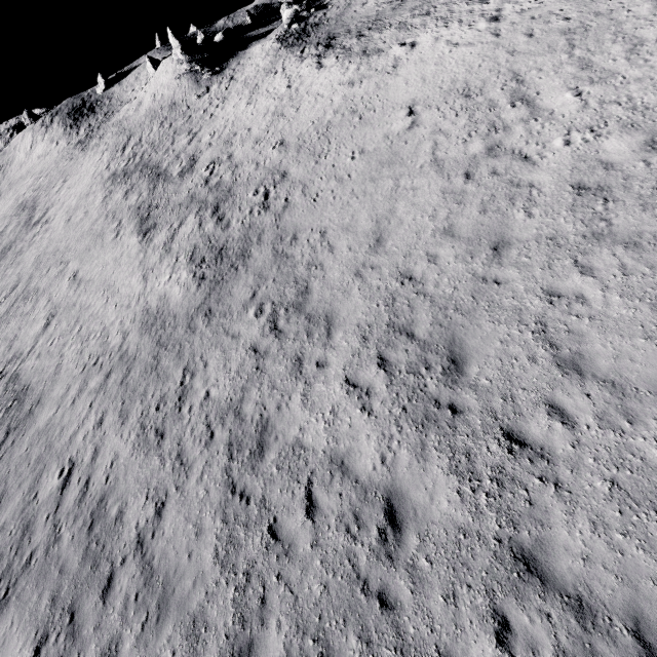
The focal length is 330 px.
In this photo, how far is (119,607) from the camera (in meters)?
8.01

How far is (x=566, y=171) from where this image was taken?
10.6 meters

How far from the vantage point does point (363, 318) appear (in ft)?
34.7

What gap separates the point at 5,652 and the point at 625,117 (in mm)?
23564

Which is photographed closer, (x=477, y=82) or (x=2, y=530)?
(x=2, y=530)

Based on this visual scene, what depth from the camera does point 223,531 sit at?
324 inches

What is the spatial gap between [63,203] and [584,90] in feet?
145

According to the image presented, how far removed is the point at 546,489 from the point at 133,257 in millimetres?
22423

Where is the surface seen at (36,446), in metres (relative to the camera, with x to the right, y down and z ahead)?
(-11.85, 4.77, 13.33)

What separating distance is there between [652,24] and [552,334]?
45.4ft

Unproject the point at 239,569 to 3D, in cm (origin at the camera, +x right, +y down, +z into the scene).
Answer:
(-203, 551, 752)

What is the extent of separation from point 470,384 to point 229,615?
7441mm

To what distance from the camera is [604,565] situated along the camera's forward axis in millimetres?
5426

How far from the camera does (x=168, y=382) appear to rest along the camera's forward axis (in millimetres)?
12492

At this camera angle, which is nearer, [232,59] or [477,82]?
[477,82]

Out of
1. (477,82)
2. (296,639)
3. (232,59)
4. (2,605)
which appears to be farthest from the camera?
(232,59)

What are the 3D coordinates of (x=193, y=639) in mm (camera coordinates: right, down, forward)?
(-2877, 6617, 7000)

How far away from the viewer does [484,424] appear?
7434 mm

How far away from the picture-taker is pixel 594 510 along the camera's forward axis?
5859mm

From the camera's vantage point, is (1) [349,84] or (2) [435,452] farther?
(1) [349,84]

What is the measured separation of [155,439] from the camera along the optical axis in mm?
10961

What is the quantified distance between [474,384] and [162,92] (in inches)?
1958

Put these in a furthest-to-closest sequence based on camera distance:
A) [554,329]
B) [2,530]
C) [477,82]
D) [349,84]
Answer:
[349,84] → [477,82] → [2,530] → [554,329]
